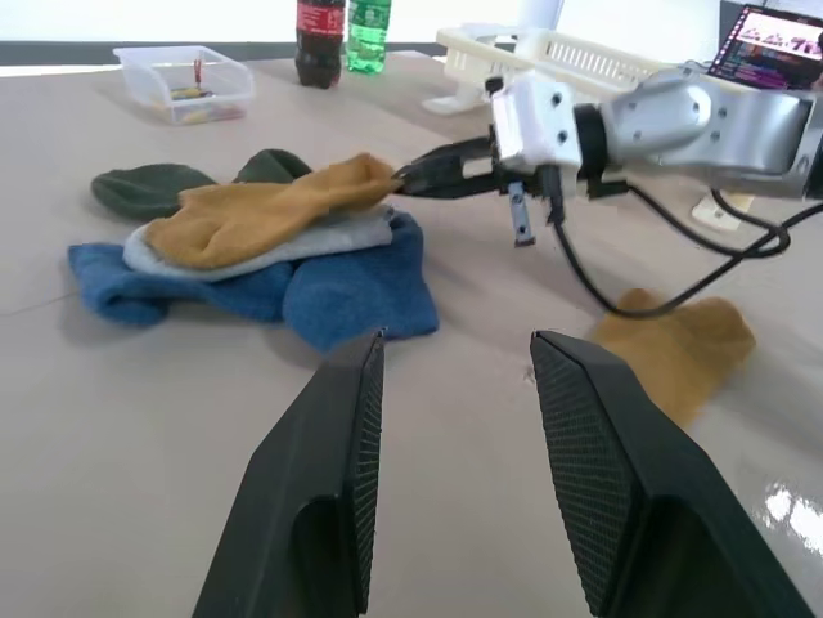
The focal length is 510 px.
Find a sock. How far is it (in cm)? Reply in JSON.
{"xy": [226, 224], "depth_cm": 30.1}
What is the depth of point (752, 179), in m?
0.28
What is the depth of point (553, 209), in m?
0.28
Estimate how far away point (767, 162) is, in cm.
27.1
